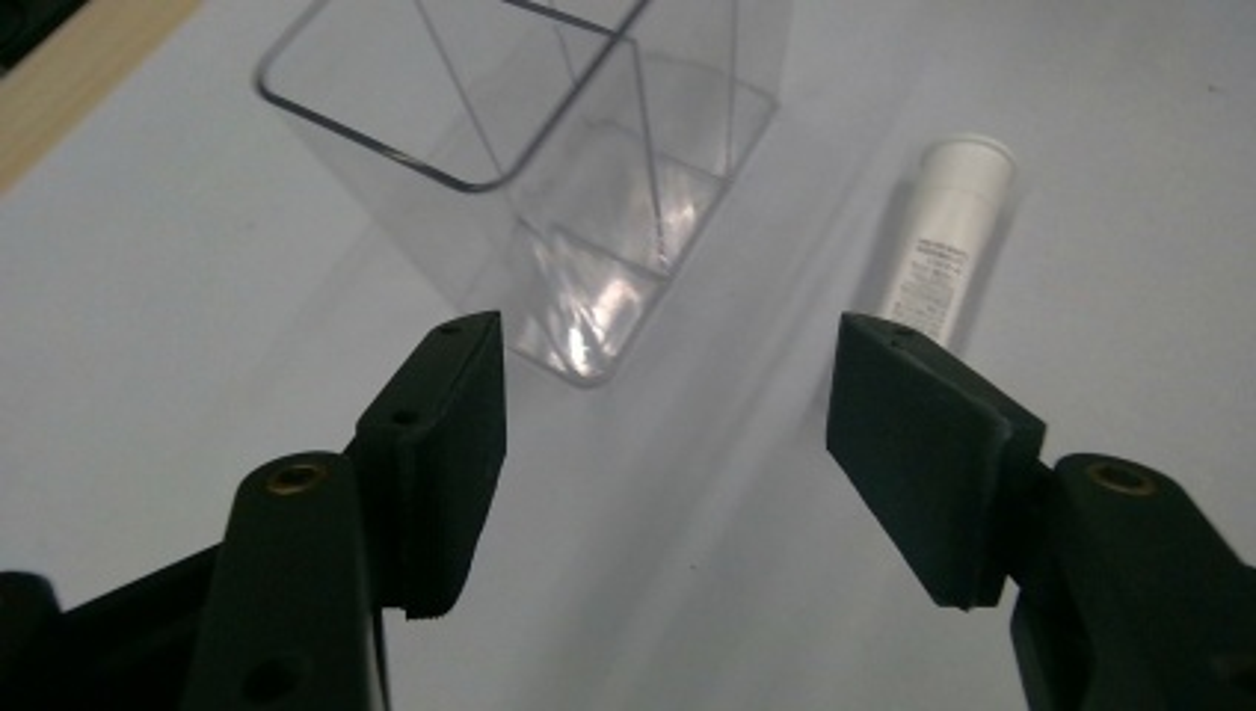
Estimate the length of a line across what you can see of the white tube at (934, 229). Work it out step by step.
Physical size ≈ 2.2 cm
Opposite edges: (904, 219), (982, 247)
Size in pixels = √((982 − 904)² + (247 − 219)²) = 83 px
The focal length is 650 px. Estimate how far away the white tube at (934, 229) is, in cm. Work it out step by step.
Distance from the camera = focal length × physical size ÷ size in pixels = 650 × 2.2 ÷ 83 = 17.2 cm
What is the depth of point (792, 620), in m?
0.168
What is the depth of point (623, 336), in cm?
19.8
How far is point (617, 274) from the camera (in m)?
0.167
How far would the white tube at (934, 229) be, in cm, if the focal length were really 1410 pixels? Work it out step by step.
Distance from the camera = focal length × physical size ÷ size in pixels = 1410 × 2.2 ÷ 83 = 37.4 cm
